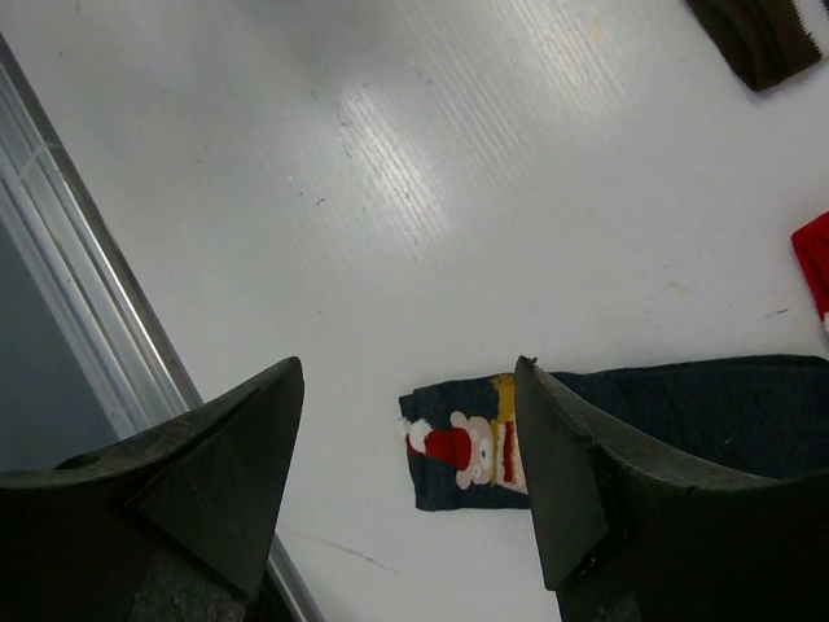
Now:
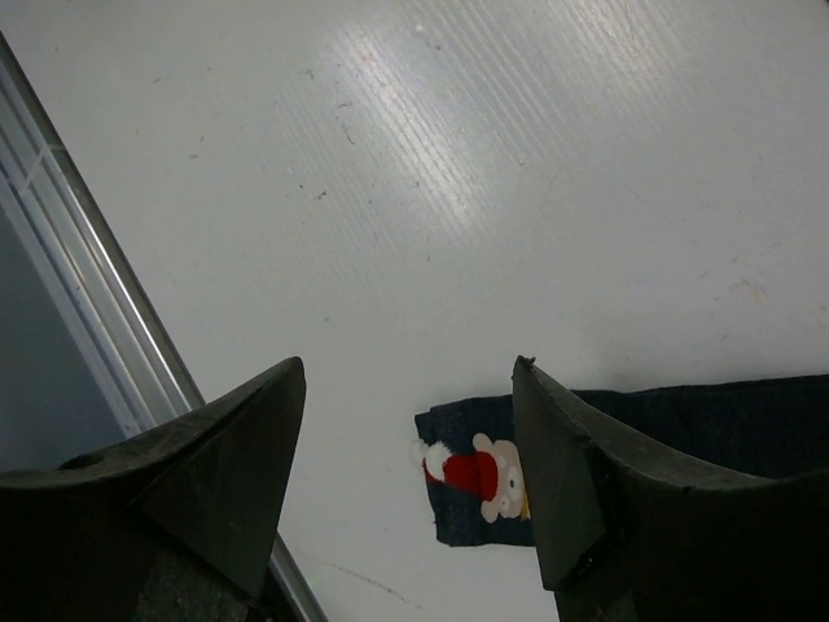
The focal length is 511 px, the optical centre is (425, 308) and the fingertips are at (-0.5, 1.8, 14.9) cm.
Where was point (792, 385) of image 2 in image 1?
[708, 366]
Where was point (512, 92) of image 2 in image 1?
[491, 123]
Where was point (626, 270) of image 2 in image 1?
[581, 272]
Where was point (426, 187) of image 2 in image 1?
[415, 198]
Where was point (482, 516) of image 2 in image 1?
[456, 484]
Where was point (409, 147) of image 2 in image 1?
[401, 163]
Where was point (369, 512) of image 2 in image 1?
[353, 486]
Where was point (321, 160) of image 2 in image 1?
[321, 171]
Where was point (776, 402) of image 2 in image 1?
[696, 379]
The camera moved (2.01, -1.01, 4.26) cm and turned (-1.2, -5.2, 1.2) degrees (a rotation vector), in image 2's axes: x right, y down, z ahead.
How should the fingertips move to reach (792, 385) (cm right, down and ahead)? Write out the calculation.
Match in image 1: (708, 366)
Lens distortion: small
Without the rotation = (708, 366) rotated by (1.2, 5.2, -1.2) degrees = (772, 351)
Disparity in y = 351 − 385 = -34 px
Pixels from centre = 351 − 308 = 43 px
Depth = (focal length × move down − pixels from centre × move ahead) / disparity = (511 × (-1.01) − 43 × 4.26) / (-34) = (-516.11 − 183.18) / (-34) = -699.29 / (-34) = 20.6 cm
Right of the camera ≈ 15.0 cm
Down from the camera ≈ 3.2 cm
From the fingertips = (right, down, depth) − fingertips = (15.0, 3.2, 20.6) − (-0.5, 1.8, 14.9) = (15.5, 1.4, 5.7) cm
Is that point where the fingertips would close? no
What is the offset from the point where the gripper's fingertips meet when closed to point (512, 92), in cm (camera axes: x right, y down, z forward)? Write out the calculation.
Match in image 1: (491, 123)
Lens distortion: small
Without the rotation = (491, 123) rotated by (1.2, 5.2, -1.2) degrees = (535, 106)
Disparity in x = 535 − 512 = 23 px
Pixels from centre = 535 − 425 = 110 px
Depth = (focal length × move right − pixels from centre × move ahead) / disparity = (511 × 2.01 − 110 × 4.26) / 23 = (1027.11 − 468.6) / 23 = 558.51 / 23 = 24.3 cm
Right of the camera = (x − centre x) × depth / focal length = (512 − 425) × 24.3 / 511 = 4.1 cm
Down from the camera = (y − centre y) × depth / focal length = (92 − 308) × 24.3 / 511 = -10.3 cm
From the fingertips = (right, down, depth) − fingertips = (4.1, -10.3, 24.3) − (-0.5, 1.8, 14.9) = (4.6, -12.1, 9.4) cm
Is that point where the fingertips would close? no
